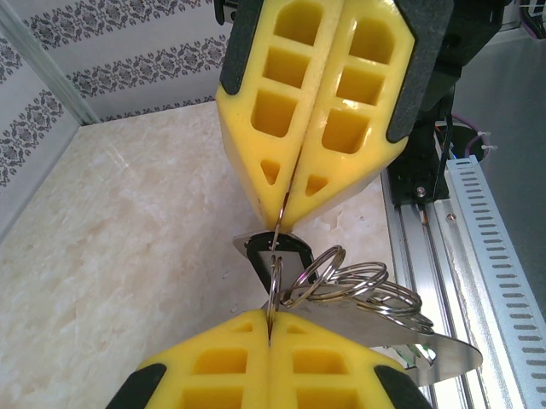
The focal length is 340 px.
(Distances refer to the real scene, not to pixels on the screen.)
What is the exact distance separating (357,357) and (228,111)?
0.065 m

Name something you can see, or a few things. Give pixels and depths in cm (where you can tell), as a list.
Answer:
- slotted aluminium rail (498,256): 37.1 cm
- keyring (373,284)

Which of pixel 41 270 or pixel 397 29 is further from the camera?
pixel 41 270

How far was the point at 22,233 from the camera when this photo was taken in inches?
25.26

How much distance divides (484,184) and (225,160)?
1.320 feet

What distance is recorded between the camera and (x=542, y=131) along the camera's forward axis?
1.503ft

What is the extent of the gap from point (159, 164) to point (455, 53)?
60.9cm

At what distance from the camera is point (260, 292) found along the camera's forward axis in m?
0.426

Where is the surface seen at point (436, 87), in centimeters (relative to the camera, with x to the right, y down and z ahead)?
(6.7, -4.8, 13.2)

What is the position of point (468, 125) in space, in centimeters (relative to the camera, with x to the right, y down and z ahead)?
(30.1, -12.2, 49.7)

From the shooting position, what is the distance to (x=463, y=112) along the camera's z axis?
1.706 feet

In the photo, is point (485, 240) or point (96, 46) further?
point (96, 46)

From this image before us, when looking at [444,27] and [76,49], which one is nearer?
[444,27]

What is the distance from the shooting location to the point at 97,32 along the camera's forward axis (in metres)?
0.734

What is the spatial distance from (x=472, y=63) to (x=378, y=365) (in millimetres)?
689

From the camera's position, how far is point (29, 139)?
30.04 inches

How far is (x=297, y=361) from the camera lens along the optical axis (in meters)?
0.072

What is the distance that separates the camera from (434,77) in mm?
128
